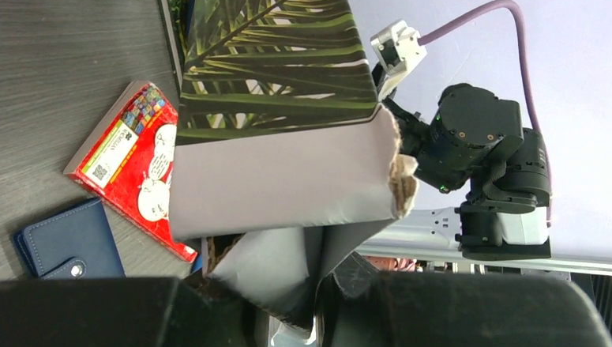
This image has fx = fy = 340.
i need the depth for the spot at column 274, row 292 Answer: Around 7.5 cm.
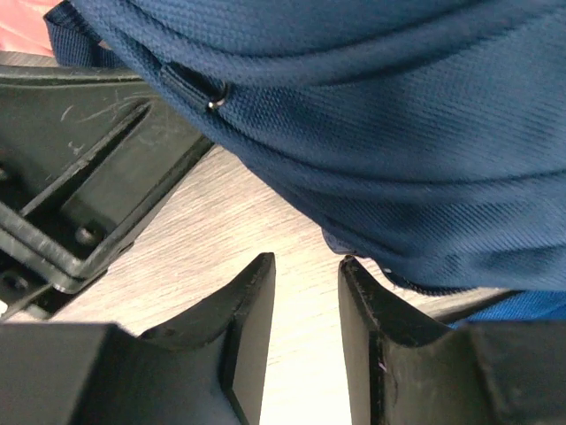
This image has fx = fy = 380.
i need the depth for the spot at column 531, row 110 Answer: Around 6.4 cm.
